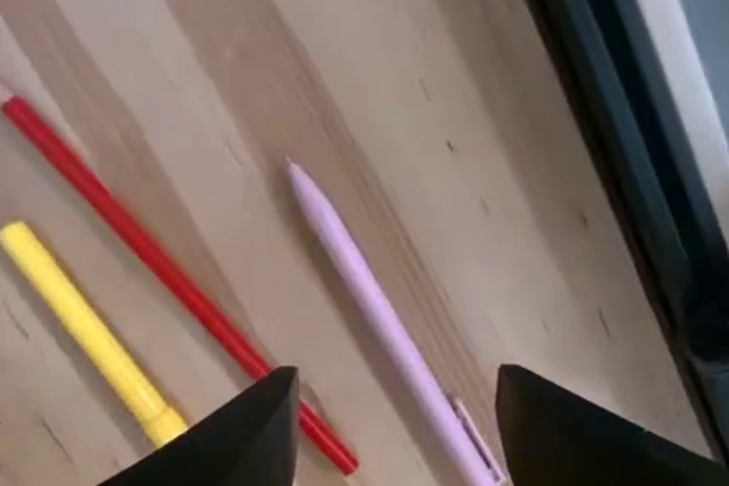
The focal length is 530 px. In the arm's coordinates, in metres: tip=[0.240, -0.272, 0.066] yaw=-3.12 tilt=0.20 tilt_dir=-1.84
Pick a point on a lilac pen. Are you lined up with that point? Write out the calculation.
Lilac pen: pixel (394, 337)
Going straight down, the gripper lands at: (373, 315)
Error right in the image ≈ 0.007 m
Error up in the image ≈ -0.007 m
Image right, in the arm's axes = (cos(yaw), sin(yaw)) = (cos(-3.12), sin(-3.12)) = (-1.000, -0.022)
Image up, in the arm's axes = (-sin(yaw), cos(yaw)) = (0.022, -1.000)
Move = error right × image right + error up × image up = 0.007 × (-1.000, -0.022) + (-0.007) × (0.022, -1.000) = (-0.007, 0.007) m
Goal = tip + move = (0.240, -0.272) + (-0.007, 0.007) = (0.233, -0.265) m
Length of the move = √((-0.007)² + 0.007²) = 0.010 m
Lined up (within 0.02 m)? 0.010 < 0.02, so yes
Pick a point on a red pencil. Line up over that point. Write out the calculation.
Red pencil: pixel (155, 263)
Going straight down, the gripper lands at: (373, 315)
Error right in the image ≈ -0.071 m
Error up in the image ≈ 0.019 m
Image right, in the arm's axes = (cos(yaw), sin(yaw)) = (cos(-3.12), sin(-3.12)) = (-1.000, -0.022)
Image up, in the arm's axes = (-sin(yaw), cos(yaw)) = (0.022, -1.000)
Move = error right × image right + error up × image up = -0.071 × (-1.000, -0.022) + 0.019 × (0.022, -1.000) = (0.071, -0.017) m
Goal = tip + move = (0.240, -0.272) + (0.071, -0.017) = (0.311, -0.289) m
Length of the move = √(0.071² + (-0.017)²) = 0.073 m
Lined up to begin with (within 0.02 m)? 0.073 ≥ 0.02, so no
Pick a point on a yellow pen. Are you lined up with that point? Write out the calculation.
Yellow pen: pixel (91, 337)
Going straight down, the gripper lands at: (373, 315)
Error right in the image ≈ -0.092 m
Error up in the image ≈ -0.005 m
Image right, in the arm's axes = (cos(yaw), sin(yaw)) = (cos(-3.12), sin(-3.12)) = (-1.000, -0.022)
Image up, in the arm's axes = (-sin(yaw), cos(yaw)) = (0.022, -1.000)
Move = error right × image right + error up × image up = -0.092 × (-1.000, -0.022) + (-0.005) × (0.022, -1.000) = (0.092, 0.007) m
Goal = tip + move = (0.240, -0.272) + (0.092, 0.007) = (0.332, -0.265) m
Length of the move = √(0.092² + 0.007²) = 0.092 m
Lined up (within 0.02 m)? 0.092 ≥ 0.02, so no
